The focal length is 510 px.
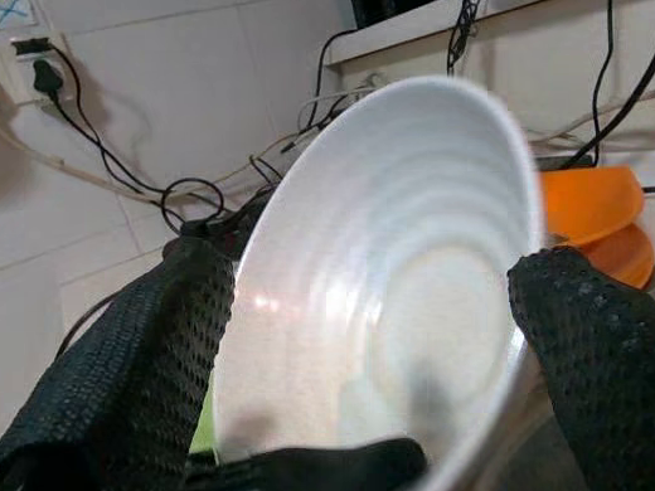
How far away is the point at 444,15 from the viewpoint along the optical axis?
0.61 meters

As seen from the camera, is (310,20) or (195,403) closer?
(195,403)

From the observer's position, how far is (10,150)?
0.68 meters

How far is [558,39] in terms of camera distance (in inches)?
20.11

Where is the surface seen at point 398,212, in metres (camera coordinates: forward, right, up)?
(0.226, 0.032, 0.015)

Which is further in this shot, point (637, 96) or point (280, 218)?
point (637, 96)

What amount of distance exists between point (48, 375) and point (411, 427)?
158 mm

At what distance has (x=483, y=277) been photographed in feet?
0.62

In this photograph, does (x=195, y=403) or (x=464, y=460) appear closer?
(x=195, y=403)

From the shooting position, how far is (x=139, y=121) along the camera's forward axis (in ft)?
2.44

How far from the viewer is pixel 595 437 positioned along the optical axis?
73mm

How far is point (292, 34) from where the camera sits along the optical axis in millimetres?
840

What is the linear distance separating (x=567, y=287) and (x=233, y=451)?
15.8cm

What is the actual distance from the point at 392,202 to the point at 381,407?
89 mm

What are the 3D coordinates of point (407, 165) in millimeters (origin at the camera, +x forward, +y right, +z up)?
(213, 34, 34)

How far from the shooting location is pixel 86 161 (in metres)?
0.72

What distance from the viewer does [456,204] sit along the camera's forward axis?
0.656 feet

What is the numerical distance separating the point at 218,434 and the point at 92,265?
0.63 metres

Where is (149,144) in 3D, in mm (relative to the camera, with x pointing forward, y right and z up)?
(757, -268, 153)

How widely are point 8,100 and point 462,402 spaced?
0.71 m

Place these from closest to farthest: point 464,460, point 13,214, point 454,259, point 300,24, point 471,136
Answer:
point 464,460, point 471,136, point 454,259, point 13,214, point 300,24

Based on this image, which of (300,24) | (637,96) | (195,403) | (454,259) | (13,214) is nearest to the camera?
(195,403)

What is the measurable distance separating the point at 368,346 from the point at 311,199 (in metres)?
0.07
